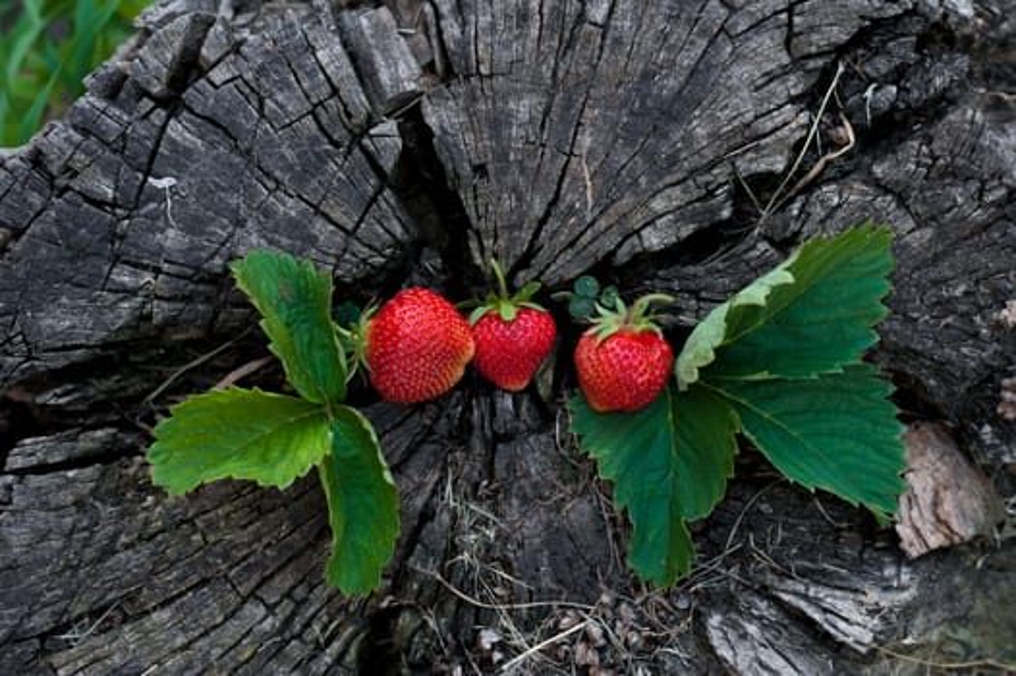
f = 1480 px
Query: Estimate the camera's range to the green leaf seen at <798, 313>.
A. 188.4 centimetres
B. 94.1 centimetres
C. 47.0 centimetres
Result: C
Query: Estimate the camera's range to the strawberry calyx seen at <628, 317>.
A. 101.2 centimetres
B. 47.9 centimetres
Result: B
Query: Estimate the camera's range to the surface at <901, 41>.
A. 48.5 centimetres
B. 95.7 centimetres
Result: A
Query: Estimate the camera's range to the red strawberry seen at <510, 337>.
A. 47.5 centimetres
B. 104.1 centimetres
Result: A
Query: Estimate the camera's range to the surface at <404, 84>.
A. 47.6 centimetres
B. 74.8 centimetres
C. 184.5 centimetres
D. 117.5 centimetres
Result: A
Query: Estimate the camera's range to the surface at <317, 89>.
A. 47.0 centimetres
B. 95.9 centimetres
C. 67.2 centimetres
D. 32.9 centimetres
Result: A
